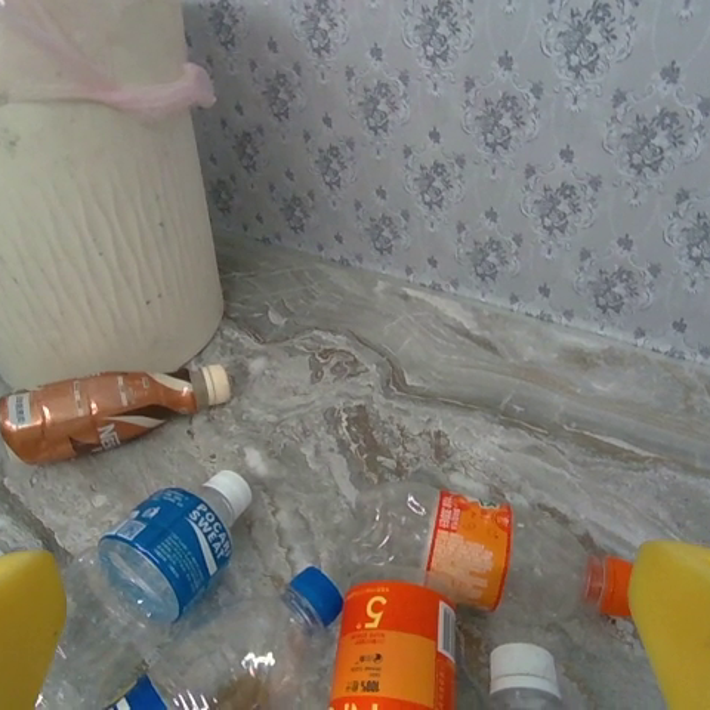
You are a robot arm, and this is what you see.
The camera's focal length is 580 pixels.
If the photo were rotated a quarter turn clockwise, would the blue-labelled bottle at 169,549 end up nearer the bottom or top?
top
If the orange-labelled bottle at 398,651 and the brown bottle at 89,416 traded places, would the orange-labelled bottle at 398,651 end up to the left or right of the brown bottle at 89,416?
left
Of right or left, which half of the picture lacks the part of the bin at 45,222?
right
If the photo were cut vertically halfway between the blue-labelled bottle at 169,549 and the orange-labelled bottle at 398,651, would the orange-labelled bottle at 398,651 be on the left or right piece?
right
